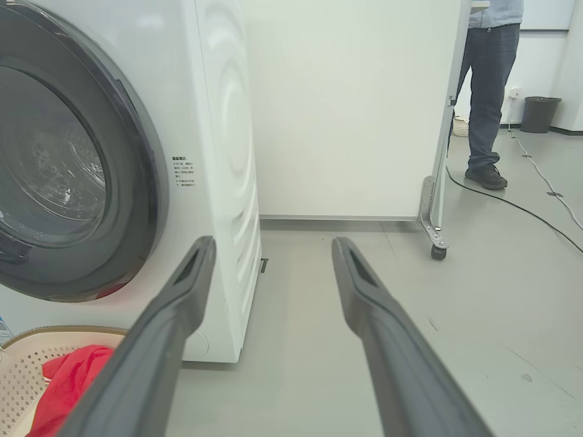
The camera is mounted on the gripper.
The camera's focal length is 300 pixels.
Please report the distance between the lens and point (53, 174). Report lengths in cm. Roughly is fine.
I'd say 45 centimetres.
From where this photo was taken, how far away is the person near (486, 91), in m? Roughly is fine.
The camera is 1.50 metres from the person near (486, 91).
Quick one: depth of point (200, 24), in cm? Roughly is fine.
37 centimetres.
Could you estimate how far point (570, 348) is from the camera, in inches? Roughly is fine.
Roughly 25 inches.
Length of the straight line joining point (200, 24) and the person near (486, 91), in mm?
Roughly 1567 millimetres.
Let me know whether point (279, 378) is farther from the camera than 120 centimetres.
no
